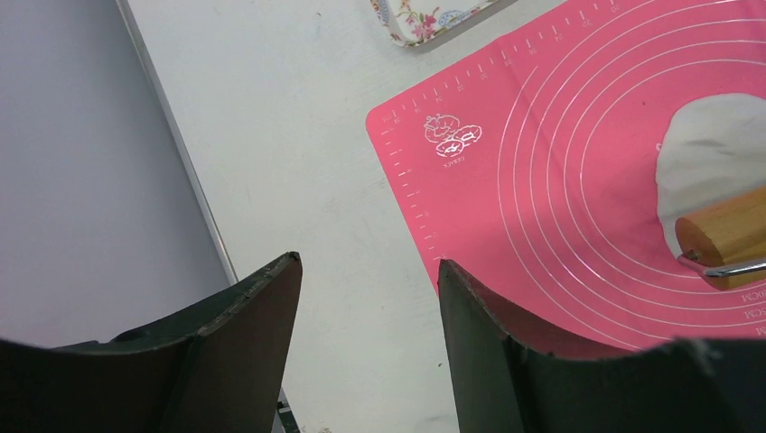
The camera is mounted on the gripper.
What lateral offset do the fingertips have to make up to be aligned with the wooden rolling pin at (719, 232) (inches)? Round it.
right by 8 inches
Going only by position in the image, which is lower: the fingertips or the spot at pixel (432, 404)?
the spot at pixel (432, 404)
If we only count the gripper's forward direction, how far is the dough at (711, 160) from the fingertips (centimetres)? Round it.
12 centimetres
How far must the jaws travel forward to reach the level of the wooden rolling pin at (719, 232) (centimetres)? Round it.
6 centimetres
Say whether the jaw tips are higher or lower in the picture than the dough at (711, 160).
lower
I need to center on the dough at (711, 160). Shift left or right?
right
